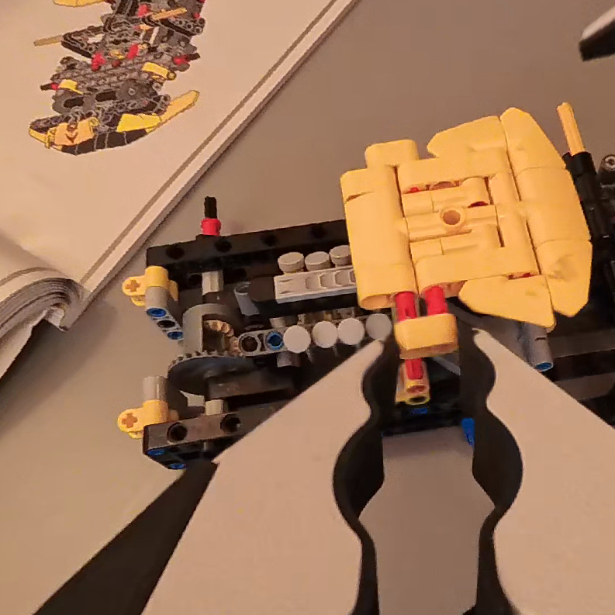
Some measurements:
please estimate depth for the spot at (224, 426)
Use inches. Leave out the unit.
7.6
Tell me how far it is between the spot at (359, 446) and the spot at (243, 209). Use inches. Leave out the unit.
7.0
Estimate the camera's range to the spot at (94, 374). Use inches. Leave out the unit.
9.4
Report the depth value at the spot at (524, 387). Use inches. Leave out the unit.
4.1
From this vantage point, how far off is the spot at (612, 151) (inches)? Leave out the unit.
9.6
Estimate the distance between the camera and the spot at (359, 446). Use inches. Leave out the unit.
3.8
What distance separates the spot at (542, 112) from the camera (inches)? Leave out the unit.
10.2
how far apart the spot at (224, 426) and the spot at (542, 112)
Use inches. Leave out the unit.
7.1
